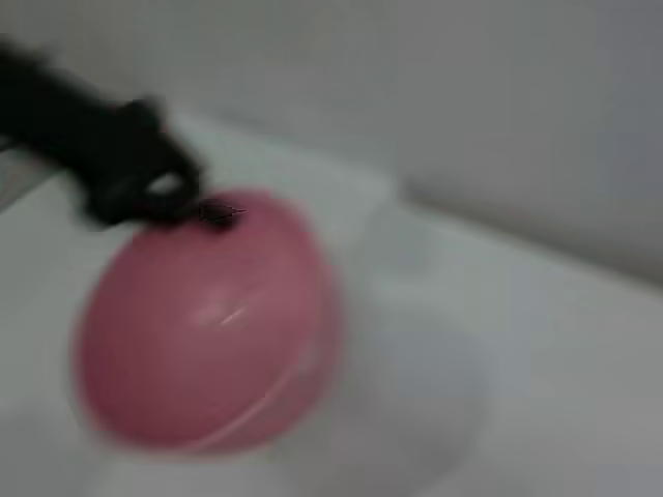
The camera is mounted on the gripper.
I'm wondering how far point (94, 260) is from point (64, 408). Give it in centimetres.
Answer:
~16.4 centimetres
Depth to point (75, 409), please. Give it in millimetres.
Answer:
~476 millimetres
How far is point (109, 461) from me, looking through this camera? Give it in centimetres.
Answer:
~43.6 centimetres
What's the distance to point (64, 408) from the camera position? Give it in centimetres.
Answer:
~47.8 centimetres
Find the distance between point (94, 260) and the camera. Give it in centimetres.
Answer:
~59.7 centimetres
